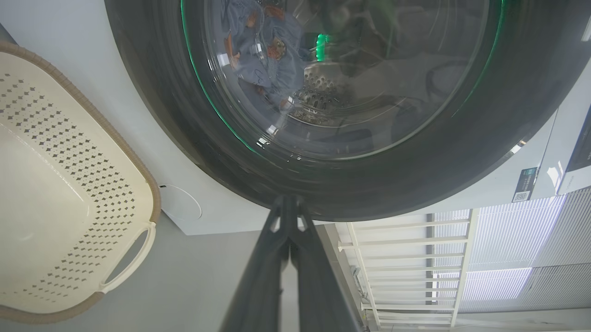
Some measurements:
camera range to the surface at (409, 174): 29.0 cm
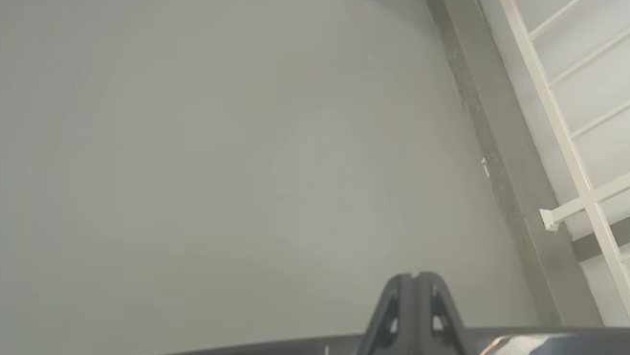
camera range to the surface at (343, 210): 87.1 cm
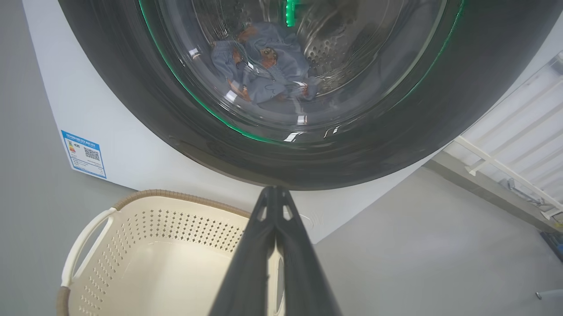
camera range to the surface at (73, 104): 28.9 cm
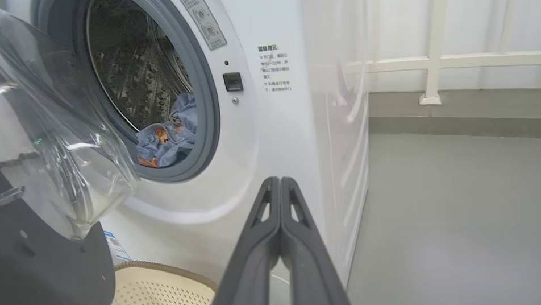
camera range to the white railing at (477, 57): 85.0 cm
